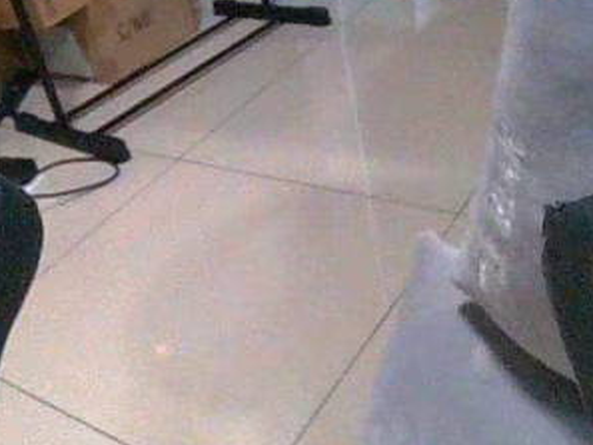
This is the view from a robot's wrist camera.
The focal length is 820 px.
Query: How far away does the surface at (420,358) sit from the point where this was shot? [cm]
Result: About 57.4 cm.
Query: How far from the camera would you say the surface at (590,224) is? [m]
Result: Depth: 0.095 m.
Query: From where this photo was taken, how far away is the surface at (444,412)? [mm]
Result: Somewhere near 541 mm.
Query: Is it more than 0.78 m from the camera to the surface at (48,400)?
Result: yes
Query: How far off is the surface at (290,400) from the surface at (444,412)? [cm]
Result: approx 47.4 cm
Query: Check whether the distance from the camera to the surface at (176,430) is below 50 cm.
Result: no
